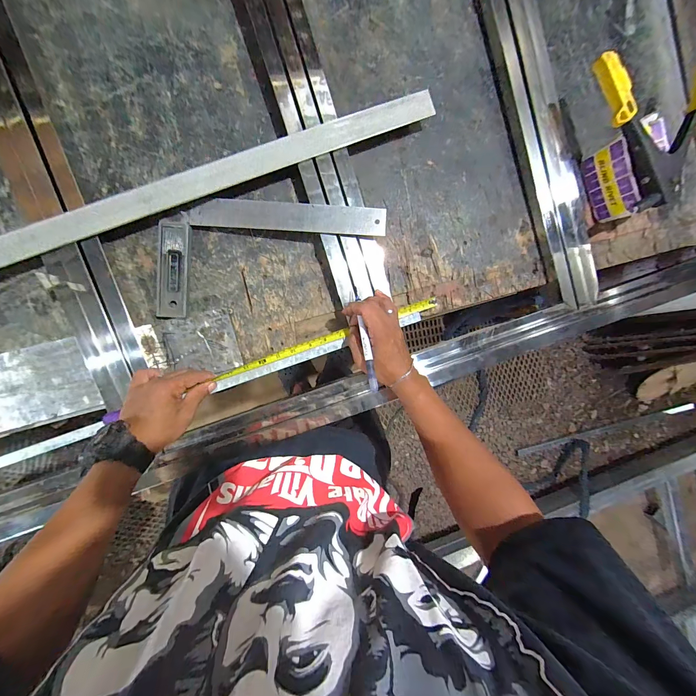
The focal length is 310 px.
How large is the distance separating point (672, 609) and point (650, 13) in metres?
2.481

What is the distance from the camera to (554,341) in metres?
1.444

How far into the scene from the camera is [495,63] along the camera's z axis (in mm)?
531

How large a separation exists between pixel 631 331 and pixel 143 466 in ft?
5.530

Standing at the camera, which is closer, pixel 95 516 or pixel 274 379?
pixel 95 516

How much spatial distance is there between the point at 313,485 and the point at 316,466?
30 millimetres

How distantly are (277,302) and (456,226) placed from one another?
34.5 centimetres

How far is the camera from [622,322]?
49.44 inches

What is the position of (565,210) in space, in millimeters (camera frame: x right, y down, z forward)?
(393, -248, 554)

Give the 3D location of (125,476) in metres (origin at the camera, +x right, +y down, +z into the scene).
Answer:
(-0.258, 0.149, 0.357)

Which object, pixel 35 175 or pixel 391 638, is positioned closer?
pixel 391 638

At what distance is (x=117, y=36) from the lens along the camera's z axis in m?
0.460

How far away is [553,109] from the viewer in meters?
0.548

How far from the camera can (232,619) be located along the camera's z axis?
0.207 meters

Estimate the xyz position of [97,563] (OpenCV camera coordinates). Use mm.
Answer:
(-256, 220, 314)

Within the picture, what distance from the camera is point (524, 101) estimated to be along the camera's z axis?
530 mm

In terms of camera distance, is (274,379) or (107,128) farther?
(274,379)

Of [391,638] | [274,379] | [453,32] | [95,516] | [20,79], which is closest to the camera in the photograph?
[391,638]

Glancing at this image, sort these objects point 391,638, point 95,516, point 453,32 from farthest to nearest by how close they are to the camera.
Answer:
1. point 453,32
2. point 95,516
3. point 391,638

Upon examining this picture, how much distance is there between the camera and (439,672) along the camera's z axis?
6.86 inches

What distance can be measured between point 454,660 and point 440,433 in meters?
0.237

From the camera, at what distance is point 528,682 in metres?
0.184

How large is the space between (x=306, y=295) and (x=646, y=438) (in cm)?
198.1
